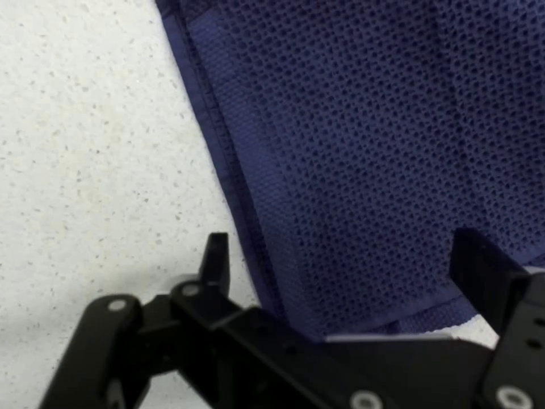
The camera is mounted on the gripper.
Query: Can you see whether the point at (14, 251) or the point at (461, 24) is farther from the camera?
Result: The point at (14, 251).
Query: Can you see whether the point at (445, 348) or the point at (533, 53) is farther from the camera?
Result: The point at (533, 53).
Query: Can you see whether the point at (219, 240) or the point at (51, 81) is farther from the camera?
Result: The point at (51, 81).
Query: What distance is the point at (125, 109) from the camera at? Measure in cm.
Result: 23.4 centimeters.
Query: How far do you reckon the point at (533, 53) is from the point at (125, 109)? Measure in cm.
Result: 21.6 centimeters.
